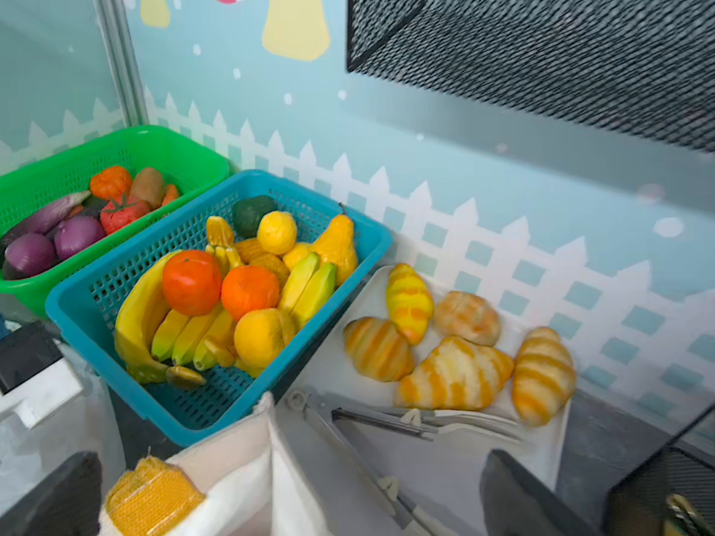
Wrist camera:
Question: If I drew a straight line from the spot at column 316, row 409 to the tote @ column 322, row 529, how long would it be?
Answer: My estimate is 199 millimeters.

Question: Could you estimate how far the tote @ column 322, row 529 is from the camera?
Answer: About 226 millimeters.

Question: What distance is the spot at column 320, row 381 from the camera at?
Answer: Roughly 487 millimeters from the viewpoint.

Question: At what distance from the camera does the spot at column 520, row 139 appear?
Answer: About 468 millimeters.

Question: what is distance of the spot at column 78, row 132 to the camera
Answer: Roughly 642 millimeters from the viewpoint.

Question: What's the camera depth reading for the spot at column 133, row 154?
Answer: Around 691 millimeters.

Question: the depth at the spot at column 316, row 409?
Answer: 424 millimeters.

Question: Give the depth of the spot at column 330, row 451 relative to the camera.
Answer: 431 millimeters.

